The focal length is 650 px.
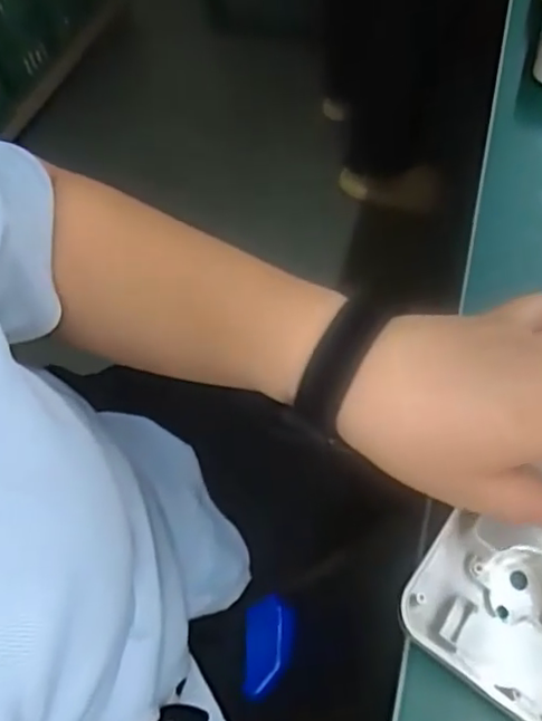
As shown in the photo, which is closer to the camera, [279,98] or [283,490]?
[283,490]

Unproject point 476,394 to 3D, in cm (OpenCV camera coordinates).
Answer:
(8.6, 1.4, 27.0)

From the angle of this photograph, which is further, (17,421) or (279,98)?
(279,98)

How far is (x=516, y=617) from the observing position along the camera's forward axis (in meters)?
0.33

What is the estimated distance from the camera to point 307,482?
25.66 inches

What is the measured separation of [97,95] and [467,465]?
4.527 feet

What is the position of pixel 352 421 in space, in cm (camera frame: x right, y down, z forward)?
(3.6, 2.6, 28.7)

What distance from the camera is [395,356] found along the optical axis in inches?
11.05

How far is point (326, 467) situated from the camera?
25.25 inches

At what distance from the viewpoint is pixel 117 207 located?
0.37 metres

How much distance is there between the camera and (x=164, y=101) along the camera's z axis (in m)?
1.48

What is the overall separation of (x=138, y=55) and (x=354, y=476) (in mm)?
1135

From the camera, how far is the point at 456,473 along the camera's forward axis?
0.919ft

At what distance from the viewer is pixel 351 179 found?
1272mm

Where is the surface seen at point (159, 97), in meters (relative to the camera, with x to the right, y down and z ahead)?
(-0.253, -0.597, 1.454)

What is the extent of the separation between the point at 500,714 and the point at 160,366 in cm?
23.7

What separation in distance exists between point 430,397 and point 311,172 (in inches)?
51.77

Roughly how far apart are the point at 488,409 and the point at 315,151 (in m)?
1.31

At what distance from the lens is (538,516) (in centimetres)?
29.9

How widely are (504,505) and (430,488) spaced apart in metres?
0.04

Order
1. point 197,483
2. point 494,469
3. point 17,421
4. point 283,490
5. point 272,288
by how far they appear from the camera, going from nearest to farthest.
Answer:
point 17,421 → point 494,469 → point 272,288 → point 197,483 → point 283,490

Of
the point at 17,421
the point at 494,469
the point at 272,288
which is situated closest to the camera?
the point at 17,421

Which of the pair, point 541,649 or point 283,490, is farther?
point 283,490
